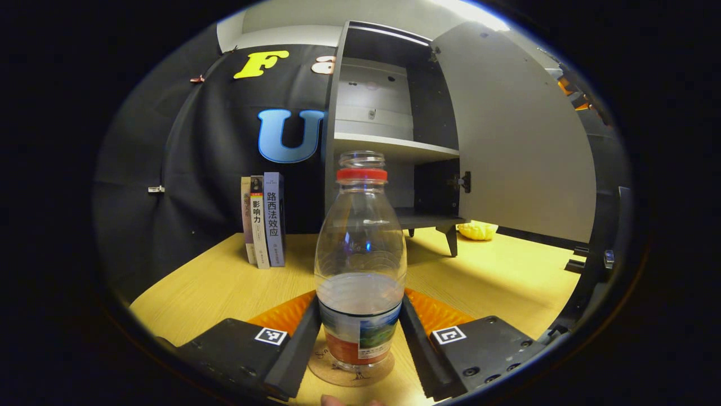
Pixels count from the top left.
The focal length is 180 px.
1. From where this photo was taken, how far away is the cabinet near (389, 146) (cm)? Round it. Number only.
40
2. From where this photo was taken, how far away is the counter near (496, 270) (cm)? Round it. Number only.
34
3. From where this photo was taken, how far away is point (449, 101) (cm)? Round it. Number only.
43
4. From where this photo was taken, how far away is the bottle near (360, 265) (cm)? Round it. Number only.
10
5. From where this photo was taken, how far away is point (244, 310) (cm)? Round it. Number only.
21
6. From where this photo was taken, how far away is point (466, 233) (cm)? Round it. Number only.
64
